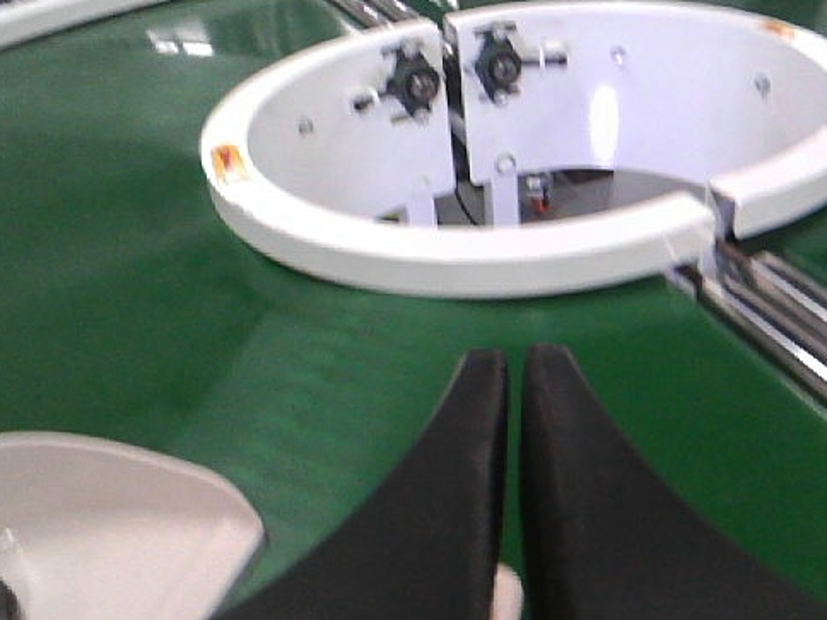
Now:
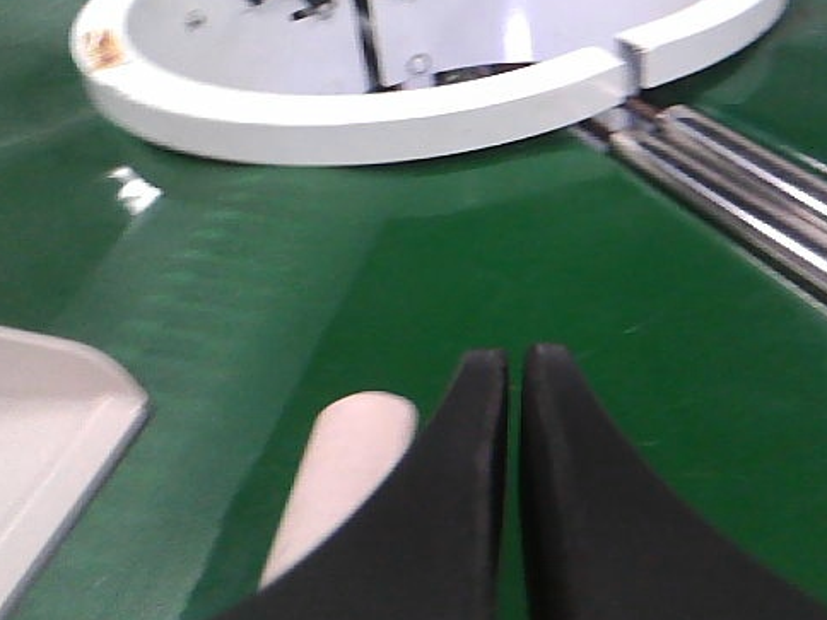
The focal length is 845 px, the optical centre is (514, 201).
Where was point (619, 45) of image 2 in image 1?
[708, 192]
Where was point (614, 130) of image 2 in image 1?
[702, 274]
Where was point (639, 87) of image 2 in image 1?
[728, 231]
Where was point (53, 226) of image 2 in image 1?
[178, 337]
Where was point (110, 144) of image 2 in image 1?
[229, 253]
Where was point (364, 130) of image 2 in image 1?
[466, 265]
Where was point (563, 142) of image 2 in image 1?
[652, 285]
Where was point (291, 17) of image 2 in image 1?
[390, 122]
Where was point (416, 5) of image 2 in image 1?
[506, 112]
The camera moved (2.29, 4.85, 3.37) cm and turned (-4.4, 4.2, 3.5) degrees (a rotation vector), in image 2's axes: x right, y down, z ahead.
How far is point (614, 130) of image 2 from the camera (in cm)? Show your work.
Same point in image 1: (702, 274)
Lens distortion: small
Without the rotation = (702, 274) rotated by (4.4, -4.2, -3.5) degrees = (639, 199)
Disparity in y = 199 - 130 = 69 px
Pixels from centre = 199 - 201 = -2 px
Depth = (focal length * move down - pixels from centre * move ahead) / disparity = (845 * 4.85 - (-2) * 3.37) / 69 = (4098.25 - (-6.74)) / 69 = 4104.99 / 69 = 59.5 cm
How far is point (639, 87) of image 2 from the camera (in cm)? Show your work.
Same point in image 1: (728, 231)
Lens distortion: small
Without the rotation = (728, 231) rotated by (4.4, -4.2, -3.5) degrees = (663, 155)
Disparity in y = 155 - 87 = 68 px
Pixels from centre = 155 - 201 = -46 px
Depth = (focal length * move down - pixels from centre * move ahead) / disparity = (845 * 4.85 - (-46) * 3.37) / 68 = (4098.25 - (-155.02)) / 68 = 4253.27 / 68 = 62.5 cm
